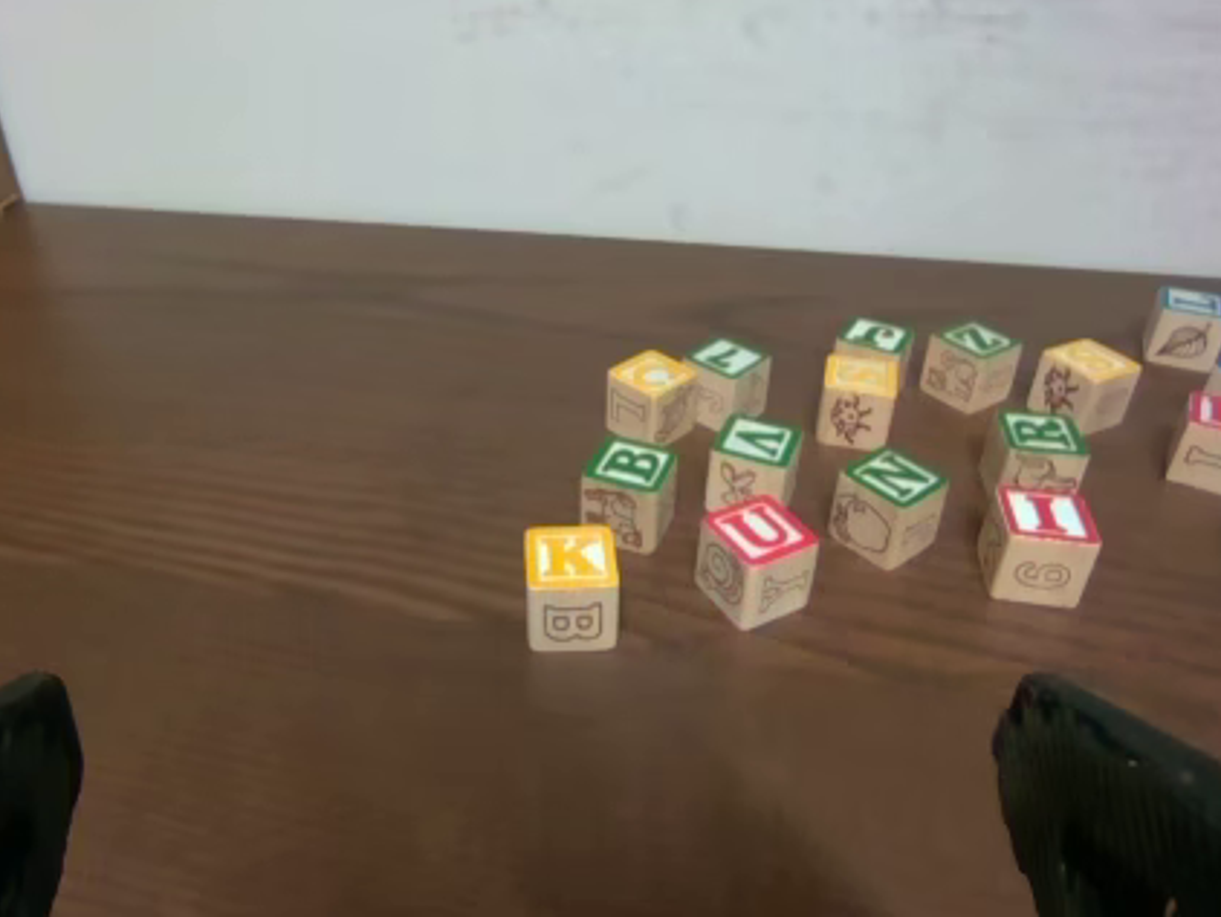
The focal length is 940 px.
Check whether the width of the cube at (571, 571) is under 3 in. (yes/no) yes
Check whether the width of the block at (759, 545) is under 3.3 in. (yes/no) yes
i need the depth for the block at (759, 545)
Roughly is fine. Close to 13 in.
